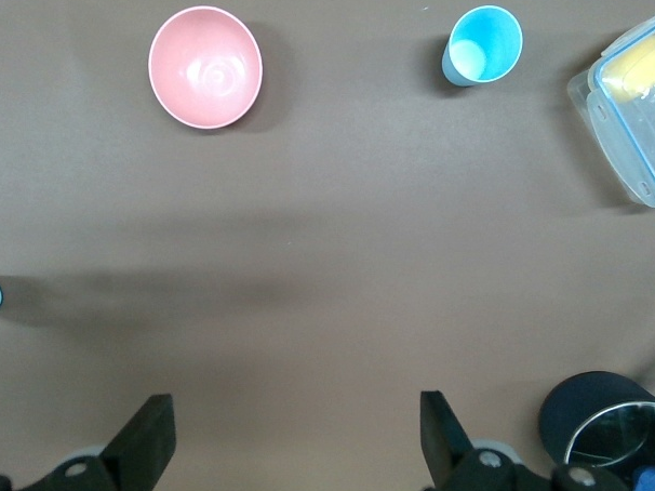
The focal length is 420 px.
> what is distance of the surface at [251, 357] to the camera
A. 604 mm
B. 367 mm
A. 604 mm
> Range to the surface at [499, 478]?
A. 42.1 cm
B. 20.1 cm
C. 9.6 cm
C. 9.6 cm
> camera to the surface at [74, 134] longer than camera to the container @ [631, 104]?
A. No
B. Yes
B. Yes
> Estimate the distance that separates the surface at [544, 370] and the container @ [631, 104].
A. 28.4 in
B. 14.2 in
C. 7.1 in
B. 14.2 in
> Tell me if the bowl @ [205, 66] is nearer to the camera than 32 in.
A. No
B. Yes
B. Yes
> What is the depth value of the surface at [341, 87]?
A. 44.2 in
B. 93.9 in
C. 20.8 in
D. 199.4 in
C. 20.8 in
